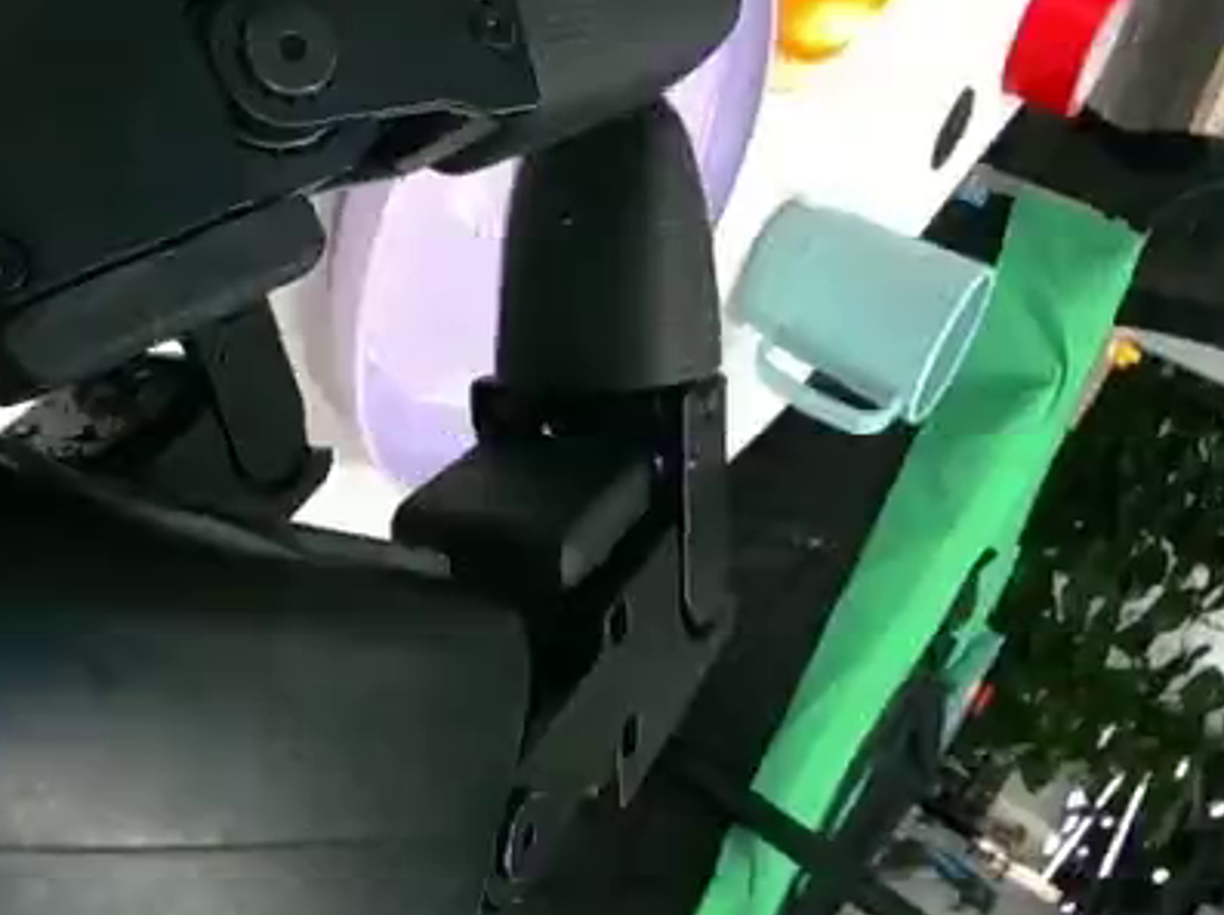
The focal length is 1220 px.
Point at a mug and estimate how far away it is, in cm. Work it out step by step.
Position in the image: (852, 303)
Edge pixels: (742, 279), (959, 366)
Apparent size = √((959 − 742)² + (366 − 279)²) = 234 px
True size ≈ 11.1 cm
Distance from the camera = focal length × true size / apparent size = 1220 × 11.1 / 234 = 57.9 cm
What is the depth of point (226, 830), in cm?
6.3
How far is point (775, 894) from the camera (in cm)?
89.8
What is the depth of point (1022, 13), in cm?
76.3
